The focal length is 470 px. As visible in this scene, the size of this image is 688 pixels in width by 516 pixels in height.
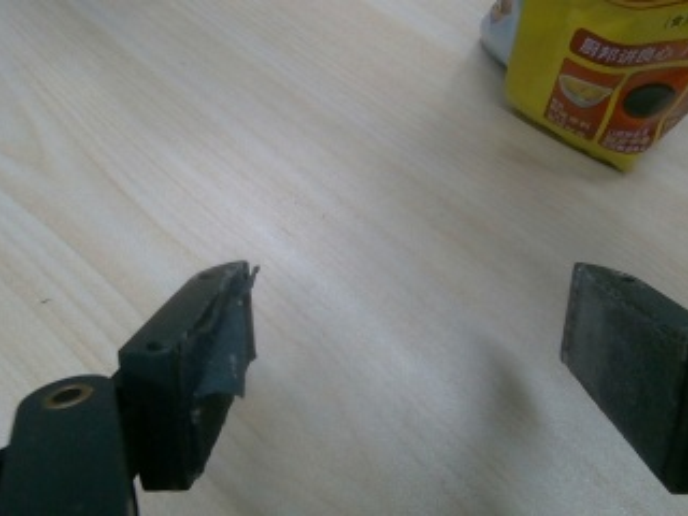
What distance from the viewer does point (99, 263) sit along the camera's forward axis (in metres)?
0.130

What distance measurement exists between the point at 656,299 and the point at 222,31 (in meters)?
0.164

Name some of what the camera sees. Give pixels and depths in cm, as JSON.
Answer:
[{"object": "pouch", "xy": [631, 74], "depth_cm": 11.5}]

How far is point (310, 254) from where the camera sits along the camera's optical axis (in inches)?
5.22

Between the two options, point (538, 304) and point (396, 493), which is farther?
point (538, 304)

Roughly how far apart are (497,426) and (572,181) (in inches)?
3.23

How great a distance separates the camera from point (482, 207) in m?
0.141

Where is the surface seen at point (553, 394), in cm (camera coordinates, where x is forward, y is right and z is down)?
(11.6, 5.3, 3.5)

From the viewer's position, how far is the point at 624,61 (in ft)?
0.367

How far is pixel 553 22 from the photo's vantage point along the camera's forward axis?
0.114m

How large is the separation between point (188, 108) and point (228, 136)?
1.8cm

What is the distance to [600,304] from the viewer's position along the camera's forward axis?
82 millimetres

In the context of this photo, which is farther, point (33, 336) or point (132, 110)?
point (132, 110)

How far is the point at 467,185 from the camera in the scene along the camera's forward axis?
0.474 feet

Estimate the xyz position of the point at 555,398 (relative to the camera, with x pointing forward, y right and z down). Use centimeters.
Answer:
(11.6, 5.4, 3.6)

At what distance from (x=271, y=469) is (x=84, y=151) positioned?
0.110 metres

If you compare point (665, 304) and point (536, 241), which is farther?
point (536, 241)

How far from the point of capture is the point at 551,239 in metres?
0.137
